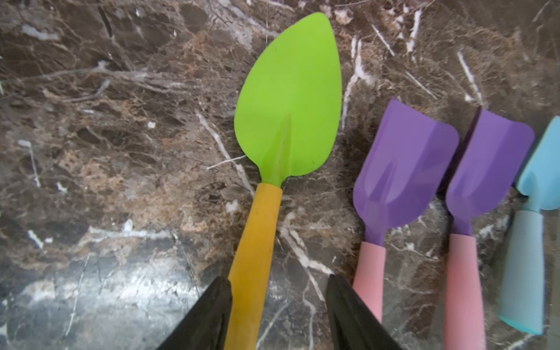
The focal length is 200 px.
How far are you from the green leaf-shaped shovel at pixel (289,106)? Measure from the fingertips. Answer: Distance is 4.1 inches.
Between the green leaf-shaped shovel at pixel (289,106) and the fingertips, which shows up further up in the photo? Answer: The green leaf-shaped shovel at pixel (289,106) is further up in the photo.
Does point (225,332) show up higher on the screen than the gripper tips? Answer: No.
